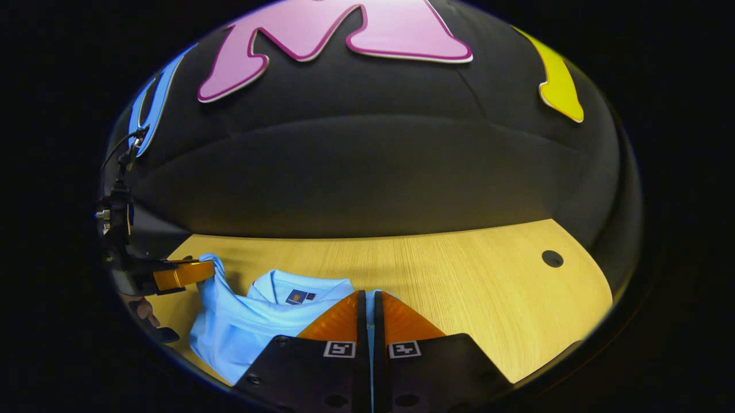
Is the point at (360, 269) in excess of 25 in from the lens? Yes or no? No.
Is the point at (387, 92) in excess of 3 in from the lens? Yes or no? Yes.
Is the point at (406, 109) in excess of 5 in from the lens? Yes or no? Yes.
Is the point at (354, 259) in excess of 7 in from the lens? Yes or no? Yes.
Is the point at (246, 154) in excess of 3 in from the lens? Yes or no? Yes.
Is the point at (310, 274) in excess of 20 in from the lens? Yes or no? No.
